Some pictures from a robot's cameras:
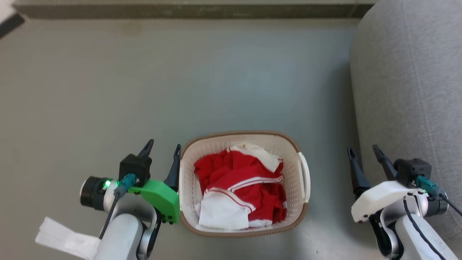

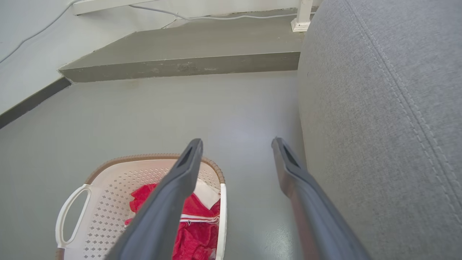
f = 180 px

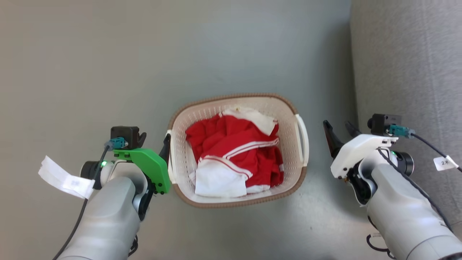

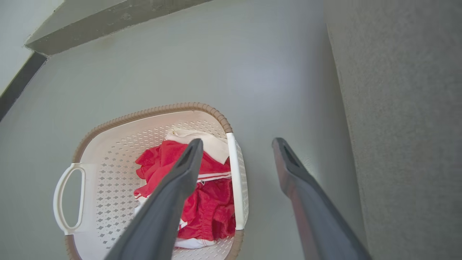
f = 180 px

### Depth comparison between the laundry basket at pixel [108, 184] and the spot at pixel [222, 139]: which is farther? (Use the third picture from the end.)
spot at pixel [222, 139]

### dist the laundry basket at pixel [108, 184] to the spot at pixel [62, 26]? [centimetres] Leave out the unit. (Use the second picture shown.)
70.5

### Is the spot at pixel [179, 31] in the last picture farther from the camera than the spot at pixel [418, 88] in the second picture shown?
Yes

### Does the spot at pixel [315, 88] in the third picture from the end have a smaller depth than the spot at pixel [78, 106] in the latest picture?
Yes

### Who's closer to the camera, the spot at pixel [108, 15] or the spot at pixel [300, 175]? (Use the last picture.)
spot at pixel [300, 175]

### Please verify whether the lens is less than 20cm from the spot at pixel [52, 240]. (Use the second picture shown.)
No

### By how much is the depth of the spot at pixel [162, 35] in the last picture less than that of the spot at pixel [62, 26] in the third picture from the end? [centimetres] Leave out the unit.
11.1

